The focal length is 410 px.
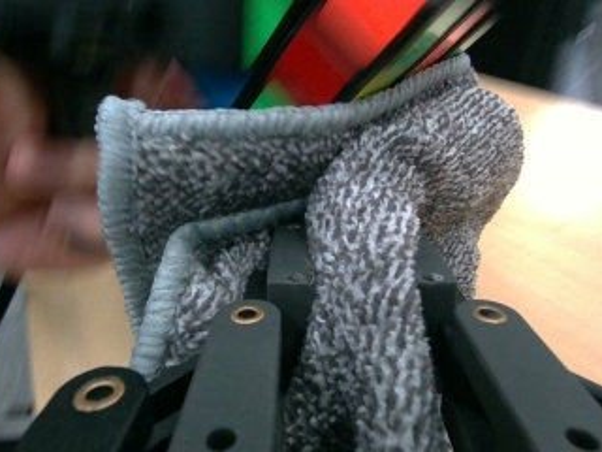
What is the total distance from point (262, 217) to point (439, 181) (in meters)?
0.042

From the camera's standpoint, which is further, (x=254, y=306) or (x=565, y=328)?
(x=565, y=328)

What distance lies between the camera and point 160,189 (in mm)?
85

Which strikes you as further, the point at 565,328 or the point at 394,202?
the point at 565,328

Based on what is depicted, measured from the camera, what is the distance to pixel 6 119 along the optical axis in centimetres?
15.3

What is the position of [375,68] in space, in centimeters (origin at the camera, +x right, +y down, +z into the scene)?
(1.7, -3.7, 9.5)

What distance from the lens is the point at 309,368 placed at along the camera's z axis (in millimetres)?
73

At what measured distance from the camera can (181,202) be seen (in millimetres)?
88

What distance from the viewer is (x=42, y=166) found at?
162mm

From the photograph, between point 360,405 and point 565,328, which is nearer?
point 360,405

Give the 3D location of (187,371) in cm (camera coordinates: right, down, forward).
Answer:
(-1.9, 2.5, 6.9)

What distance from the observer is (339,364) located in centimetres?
7.1

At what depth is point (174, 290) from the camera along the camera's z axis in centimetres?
8.6

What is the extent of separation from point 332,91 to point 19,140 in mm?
131

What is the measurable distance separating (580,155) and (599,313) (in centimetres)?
21.3

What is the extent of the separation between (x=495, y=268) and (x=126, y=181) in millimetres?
252

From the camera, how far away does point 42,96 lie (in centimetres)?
15.8
